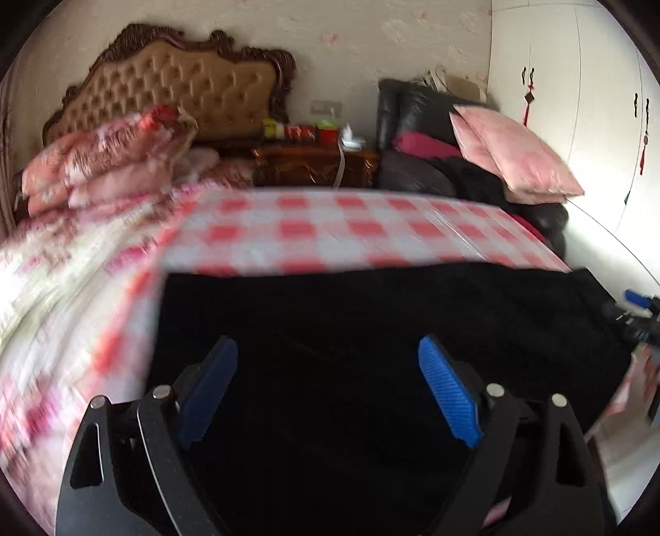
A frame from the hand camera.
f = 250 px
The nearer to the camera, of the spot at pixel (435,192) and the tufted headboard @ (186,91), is the spot at pixel (435,192).
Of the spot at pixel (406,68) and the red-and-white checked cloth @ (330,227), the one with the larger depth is the spot at pixel (406,68).
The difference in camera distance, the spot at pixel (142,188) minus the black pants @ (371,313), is 57.5 centimeters.
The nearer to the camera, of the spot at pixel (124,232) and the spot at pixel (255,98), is the spot at pixel (124,232).
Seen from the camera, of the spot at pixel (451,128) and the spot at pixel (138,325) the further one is the spot at pixel (451,128).
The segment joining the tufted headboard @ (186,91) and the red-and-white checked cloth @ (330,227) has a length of 142.8 centimeters.
